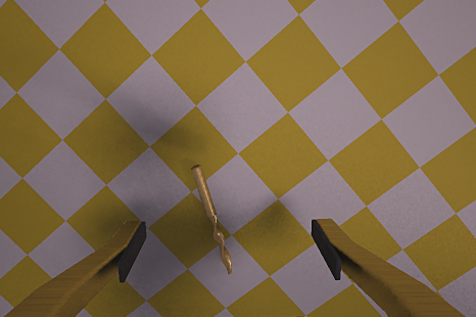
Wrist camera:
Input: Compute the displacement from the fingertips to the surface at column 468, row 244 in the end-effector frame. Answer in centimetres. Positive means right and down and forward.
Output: +17.2, +4.1, +4.7
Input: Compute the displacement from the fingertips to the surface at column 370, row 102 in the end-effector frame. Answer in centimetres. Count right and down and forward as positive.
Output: +9.4, -6.0, +5.0
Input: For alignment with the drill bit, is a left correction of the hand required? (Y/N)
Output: Y
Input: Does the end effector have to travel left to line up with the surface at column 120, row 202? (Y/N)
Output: Y
